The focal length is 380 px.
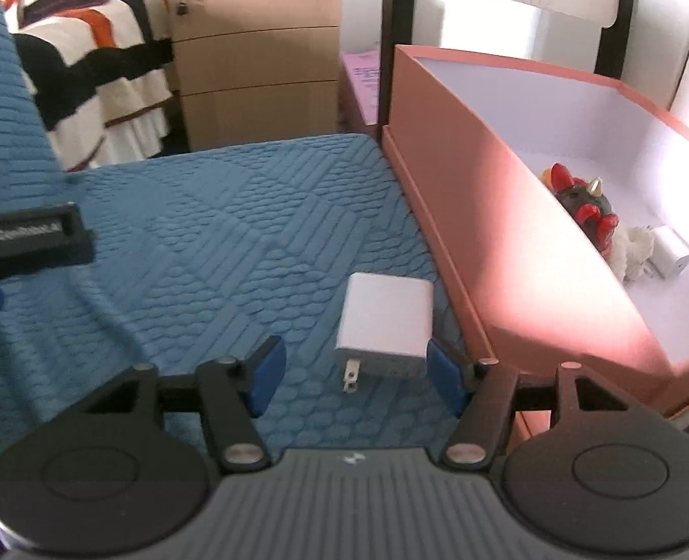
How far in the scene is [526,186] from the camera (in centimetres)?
14.0

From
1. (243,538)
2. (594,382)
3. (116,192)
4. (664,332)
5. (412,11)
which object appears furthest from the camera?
(116,192)

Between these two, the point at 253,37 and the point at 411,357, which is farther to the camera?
the point at 253,37

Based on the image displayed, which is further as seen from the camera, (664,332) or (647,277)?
(647,277)

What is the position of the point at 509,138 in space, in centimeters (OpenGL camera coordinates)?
(18.4, 15.7, -37.4)

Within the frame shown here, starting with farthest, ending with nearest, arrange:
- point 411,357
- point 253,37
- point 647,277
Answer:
point 253,37
point 647,277
point 411,357

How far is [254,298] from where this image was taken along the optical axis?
0.808ft

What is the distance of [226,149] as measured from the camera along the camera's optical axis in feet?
1.221

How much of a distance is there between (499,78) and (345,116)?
2.883 ft

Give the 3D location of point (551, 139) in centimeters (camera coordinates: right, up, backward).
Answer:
(24.5, 16.4, -37.7)

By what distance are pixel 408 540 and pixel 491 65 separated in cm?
38.7

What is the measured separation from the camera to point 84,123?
0.429 metres

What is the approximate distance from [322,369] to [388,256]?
9.9 centimetres

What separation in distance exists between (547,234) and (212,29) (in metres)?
0.862

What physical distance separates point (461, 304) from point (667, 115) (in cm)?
34.0

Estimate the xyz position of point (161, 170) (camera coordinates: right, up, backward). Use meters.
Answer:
(-0.193, 0.112, -0.351)

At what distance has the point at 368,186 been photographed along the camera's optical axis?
12.67 inches

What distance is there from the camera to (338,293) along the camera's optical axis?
248 millimetres

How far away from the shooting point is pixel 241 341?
224mm

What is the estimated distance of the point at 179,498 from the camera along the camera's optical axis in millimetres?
46

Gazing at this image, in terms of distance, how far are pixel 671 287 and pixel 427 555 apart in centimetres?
35.0

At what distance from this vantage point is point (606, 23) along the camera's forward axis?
30.3 cm

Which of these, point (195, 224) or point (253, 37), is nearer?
point (195, 224)
